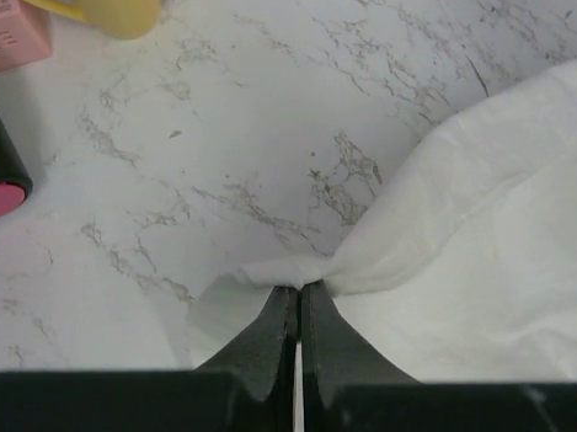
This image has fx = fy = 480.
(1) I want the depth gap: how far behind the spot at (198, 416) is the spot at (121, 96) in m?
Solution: 0.417
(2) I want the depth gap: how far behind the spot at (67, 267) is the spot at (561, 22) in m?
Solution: 0.079
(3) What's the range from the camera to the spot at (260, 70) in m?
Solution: 0.462
